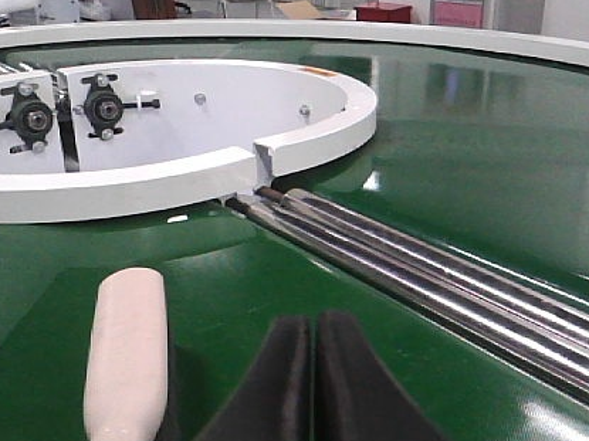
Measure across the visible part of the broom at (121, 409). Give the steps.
True span: about 3.6 cm
Edges: (84, 404), (164, 416)
Apparent span = sqrt((164 - 84)^2 + (416 - 404)^2) = 81 px
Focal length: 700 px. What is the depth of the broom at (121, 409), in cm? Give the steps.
Distance from the camera = focal length * true span / apparent span = 700 * 3.6 / 81 = 31.1 cm
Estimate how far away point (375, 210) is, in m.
0.661
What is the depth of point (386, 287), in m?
0.517
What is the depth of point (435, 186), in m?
0.715
